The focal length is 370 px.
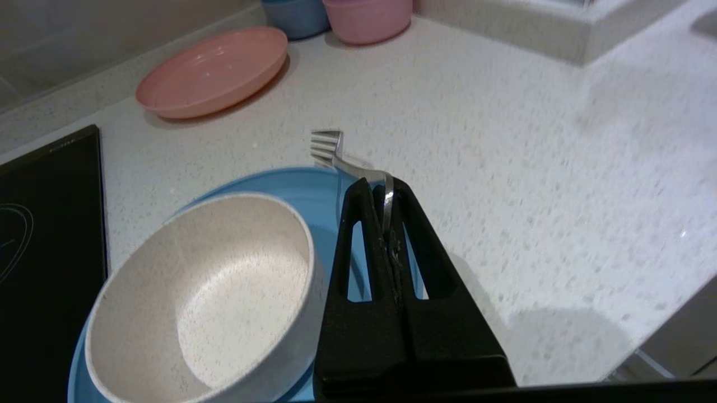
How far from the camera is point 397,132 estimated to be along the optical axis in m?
0.316

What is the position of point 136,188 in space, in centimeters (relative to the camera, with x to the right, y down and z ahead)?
(-21.4, -1.7, 35.1)

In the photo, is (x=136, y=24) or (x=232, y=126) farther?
(x=136, y=24)

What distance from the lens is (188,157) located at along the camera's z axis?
36.9 cm

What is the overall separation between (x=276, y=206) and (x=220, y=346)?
86 mm

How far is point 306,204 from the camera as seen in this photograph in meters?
0.258

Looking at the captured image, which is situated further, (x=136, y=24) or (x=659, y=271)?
(x=136, y=24)

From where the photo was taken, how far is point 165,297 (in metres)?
0.216

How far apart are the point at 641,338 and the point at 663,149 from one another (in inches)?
5.62

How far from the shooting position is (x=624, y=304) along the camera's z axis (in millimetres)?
178

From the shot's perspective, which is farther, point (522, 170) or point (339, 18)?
point (339, 18)

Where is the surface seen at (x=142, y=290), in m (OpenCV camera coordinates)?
(-0.120, 0.048, 0.204)

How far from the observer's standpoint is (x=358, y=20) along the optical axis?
433 millimetres

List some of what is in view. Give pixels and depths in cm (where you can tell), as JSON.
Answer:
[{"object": "cream-white bowl", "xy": [213, 291], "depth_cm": 23.0}, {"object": "black cooktop", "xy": [47, 224], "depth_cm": 33.4}, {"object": "pink plate", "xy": [215, 70], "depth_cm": 50.1}, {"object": "pink bowl", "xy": [366, 19], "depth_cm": 43.1}, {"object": "grey metal fork", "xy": [336, 154]}, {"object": "light-blue plate", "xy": [314, 193], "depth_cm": 26.0}]

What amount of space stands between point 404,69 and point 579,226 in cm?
25.0

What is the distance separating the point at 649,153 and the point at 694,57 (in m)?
0.132

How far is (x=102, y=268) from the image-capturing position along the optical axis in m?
0.278

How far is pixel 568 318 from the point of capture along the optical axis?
0.179 metres
